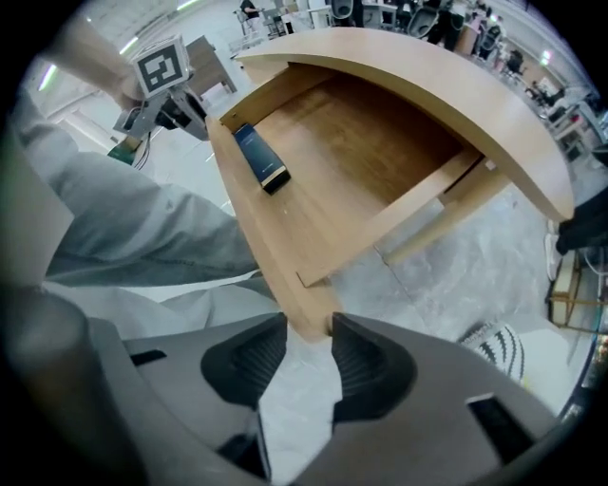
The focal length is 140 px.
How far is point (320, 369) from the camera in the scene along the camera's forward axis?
415 millimetres

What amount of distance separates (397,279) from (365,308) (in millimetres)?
148

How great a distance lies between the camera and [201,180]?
0.74 m

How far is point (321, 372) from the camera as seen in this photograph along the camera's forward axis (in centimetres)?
41.2

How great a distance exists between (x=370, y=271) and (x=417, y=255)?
0.18 meters

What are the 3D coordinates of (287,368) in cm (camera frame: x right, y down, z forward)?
(-7.3, 47.4, 43.9)

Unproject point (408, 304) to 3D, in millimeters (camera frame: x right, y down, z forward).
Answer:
(344, 207, 408)

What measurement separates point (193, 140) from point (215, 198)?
0.92m

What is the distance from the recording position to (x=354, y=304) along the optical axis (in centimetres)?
44.8

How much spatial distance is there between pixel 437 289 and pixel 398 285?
0.521 ft

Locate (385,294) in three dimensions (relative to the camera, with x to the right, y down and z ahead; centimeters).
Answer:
(26.3, 17.2, 43.2)

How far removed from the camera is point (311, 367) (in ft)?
1.39

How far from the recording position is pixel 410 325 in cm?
39.1

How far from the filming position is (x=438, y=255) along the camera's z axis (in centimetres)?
41.2

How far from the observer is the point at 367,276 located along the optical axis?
1.498ft

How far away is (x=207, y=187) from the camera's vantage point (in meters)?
0.71
